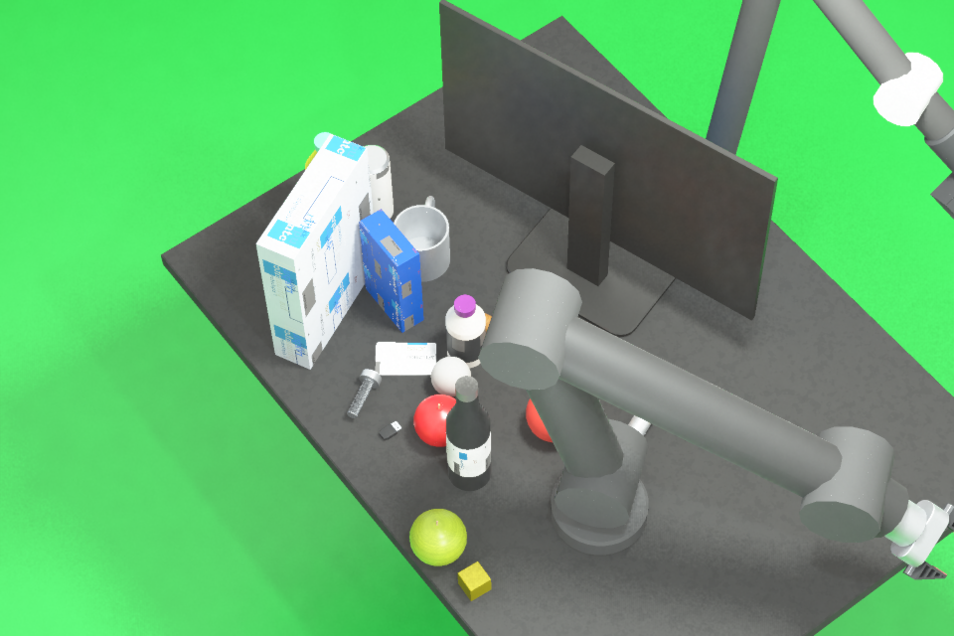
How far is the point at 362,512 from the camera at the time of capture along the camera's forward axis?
378.8 cm

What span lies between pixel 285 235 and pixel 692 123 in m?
1.512

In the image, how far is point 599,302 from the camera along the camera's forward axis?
3.166m

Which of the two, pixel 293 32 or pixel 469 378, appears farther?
pixel 293 32

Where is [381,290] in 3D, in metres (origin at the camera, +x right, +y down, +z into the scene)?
(-0.137, -0.039, 3.134)

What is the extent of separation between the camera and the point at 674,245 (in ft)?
9.934

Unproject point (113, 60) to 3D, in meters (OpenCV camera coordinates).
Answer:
(-0.721, -0.512, 4.346)

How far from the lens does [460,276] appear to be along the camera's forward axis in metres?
3.206

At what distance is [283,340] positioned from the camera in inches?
121.59

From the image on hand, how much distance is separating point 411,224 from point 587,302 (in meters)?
0.284

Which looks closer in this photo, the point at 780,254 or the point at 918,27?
the point at 780,254

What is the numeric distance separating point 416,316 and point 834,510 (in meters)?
0.732

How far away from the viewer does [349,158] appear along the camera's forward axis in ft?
9.769

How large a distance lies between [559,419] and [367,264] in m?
0.513

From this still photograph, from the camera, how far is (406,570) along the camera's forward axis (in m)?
3.725

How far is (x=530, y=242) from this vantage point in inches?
126.95

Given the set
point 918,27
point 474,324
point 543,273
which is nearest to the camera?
point 543,273
